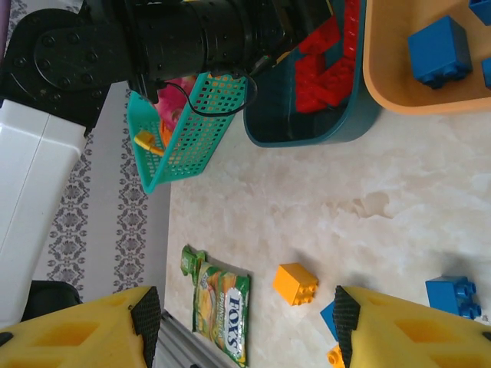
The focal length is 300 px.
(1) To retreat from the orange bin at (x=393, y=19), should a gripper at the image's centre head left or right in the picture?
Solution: left
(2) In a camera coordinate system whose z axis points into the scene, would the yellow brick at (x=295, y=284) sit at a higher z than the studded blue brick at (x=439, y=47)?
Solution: yes
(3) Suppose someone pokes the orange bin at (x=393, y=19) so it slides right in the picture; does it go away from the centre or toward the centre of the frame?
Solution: away from the centre
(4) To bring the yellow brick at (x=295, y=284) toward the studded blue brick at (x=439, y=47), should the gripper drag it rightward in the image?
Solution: yes
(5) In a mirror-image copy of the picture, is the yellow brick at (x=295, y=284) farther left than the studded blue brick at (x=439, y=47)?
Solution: no
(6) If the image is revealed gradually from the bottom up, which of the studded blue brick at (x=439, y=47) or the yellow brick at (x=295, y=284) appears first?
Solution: the yellow brick
